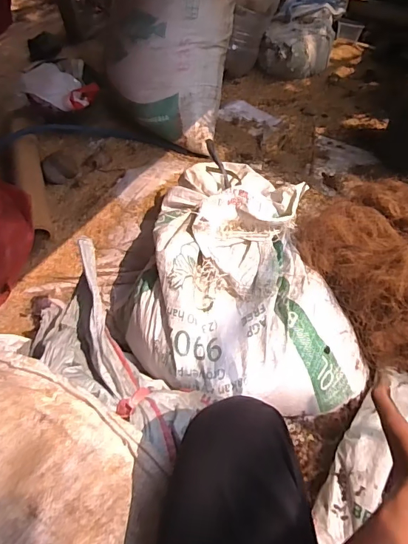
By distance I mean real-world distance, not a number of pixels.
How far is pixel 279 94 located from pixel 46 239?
0.909 m

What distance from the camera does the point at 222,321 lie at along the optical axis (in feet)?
2.519

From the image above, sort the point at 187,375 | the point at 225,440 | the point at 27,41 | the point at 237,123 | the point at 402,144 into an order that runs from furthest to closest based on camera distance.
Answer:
the point at 27,41, the point at 237,123, the point at 402,144, the point at 187,375, the point at 225,440

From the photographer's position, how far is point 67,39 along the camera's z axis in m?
1.522

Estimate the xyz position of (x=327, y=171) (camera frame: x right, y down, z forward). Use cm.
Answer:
(35.9, -29.6, 115.3)

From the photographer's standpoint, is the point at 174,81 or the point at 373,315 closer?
the point at 373,315

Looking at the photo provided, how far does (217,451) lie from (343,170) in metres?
0.925

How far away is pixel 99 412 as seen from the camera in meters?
0.568

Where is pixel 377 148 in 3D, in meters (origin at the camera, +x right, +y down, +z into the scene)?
(0.525, -0.374, 1.183)

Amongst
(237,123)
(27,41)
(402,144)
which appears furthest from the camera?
(27,41)

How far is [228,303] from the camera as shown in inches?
31.28

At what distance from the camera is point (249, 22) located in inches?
52.10

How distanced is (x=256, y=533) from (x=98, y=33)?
167.8 cm

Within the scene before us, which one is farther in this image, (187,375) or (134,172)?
(134,172)

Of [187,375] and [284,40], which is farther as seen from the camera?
[284,40]

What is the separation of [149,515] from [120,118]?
1073mm

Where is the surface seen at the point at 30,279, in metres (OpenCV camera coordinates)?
(-0.381, 0.002, 0.997)

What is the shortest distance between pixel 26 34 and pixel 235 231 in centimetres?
124.9

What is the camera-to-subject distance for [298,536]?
41.5cm

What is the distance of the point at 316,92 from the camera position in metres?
1.369

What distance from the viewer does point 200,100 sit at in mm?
1173

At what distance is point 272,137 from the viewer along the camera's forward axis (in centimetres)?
125.0

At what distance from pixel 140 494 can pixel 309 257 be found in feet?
1.669
